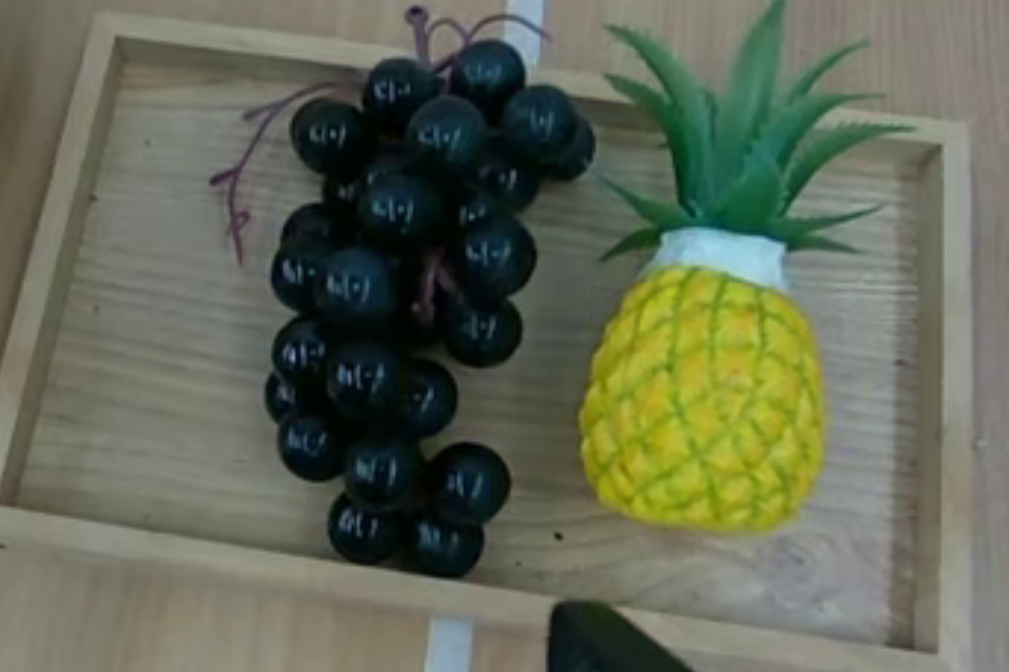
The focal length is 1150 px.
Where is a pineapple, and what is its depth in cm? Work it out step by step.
Position in the image: (700, 411)
Edges: (718, 529), (756, 24)
Size in pixels = sqrt((756 - 718)^2 + (529 - 24)^2) = 506 px
Actual size ≈ 12.4 cm
Distance from the camera = focal length * actual size / size in pixels = 1150 * 12.4 / 506 = 28.2 cm
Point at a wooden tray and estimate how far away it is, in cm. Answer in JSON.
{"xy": [125, 449], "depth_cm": 32.5}
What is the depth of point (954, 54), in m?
0.36
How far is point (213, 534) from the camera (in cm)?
31.7
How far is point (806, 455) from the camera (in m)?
0.27
